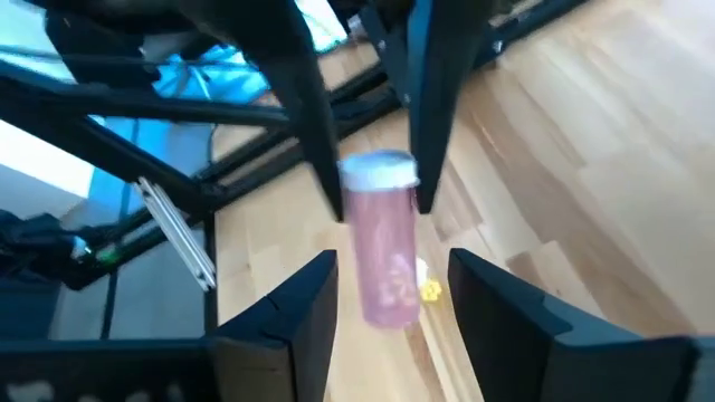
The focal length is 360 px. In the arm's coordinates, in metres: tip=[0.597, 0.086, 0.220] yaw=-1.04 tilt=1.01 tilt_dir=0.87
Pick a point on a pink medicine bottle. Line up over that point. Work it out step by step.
Pink medicine bottle: at (382, 251)
Spot straight below the gripper: (513, 362)
Error right in the picture ≈ -0.010 m
Error up in the picture ≈ 0.009 m
Picture right, in the arm's axes = (cos(yaw), sin(yaw)) = (cos(-1.04), sin(-1.04)) = (0.506, -0.862)
Picture up, in the arm's axes = (-sin(yaw), cos(yaw)) = (0.862, 0.506)
Move = error right × picture right + error up × picture up = -0.010 × (0.506, -0.862) + 0.009 × (0.862, 0.506) = (0.003, 0.013) m
Target = tip + move = (0.597, 0.086) + (0.003, 0.013) = (0.600, 0.099) m
Distance to move = √(0.003² + 0.013²) = 0.013 m
Lined up before the move (within 0.02 m)? 0.013 < 0.02, so yes
